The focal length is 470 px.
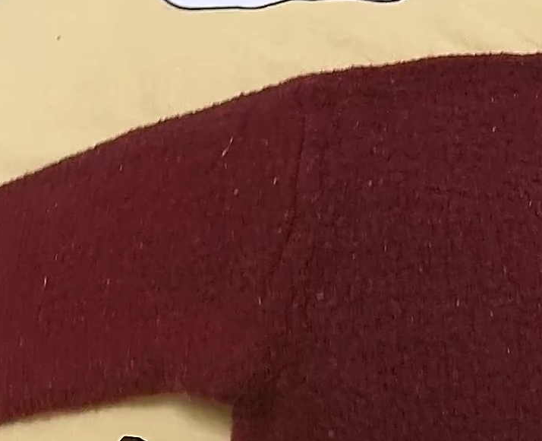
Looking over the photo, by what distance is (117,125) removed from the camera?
0.973ft

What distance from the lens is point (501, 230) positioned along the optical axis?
7.54 inches

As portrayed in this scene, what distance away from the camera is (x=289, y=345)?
17.9 centimetres

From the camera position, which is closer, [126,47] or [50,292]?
[50,292]

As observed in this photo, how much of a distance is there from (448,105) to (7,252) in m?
0.249

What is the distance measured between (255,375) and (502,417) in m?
0.097

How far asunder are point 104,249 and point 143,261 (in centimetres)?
2.5

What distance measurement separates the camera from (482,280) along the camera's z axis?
0.596 feet

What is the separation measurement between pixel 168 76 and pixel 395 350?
0.797ft

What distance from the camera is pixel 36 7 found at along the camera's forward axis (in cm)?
50.2

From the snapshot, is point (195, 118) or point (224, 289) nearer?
point (224, 289)

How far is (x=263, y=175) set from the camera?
0.738 feet

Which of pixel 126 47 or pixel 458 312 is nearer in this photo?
pixel 458 312

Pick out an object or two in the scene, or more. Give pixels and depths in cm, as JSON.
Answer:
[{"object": "dark red sweater", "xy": [426, 287], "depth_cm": 18.4}]

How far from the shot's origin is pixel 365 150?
0.223 meters

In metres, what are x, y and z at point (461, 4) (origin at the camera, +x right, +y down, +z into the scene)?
(0.137, -0.175, 0.322)

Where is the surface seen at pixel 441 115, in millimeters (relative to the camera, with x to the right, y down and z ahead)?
(84, -56, 229)

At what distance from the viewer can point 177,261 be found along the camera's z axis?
0.211 meters
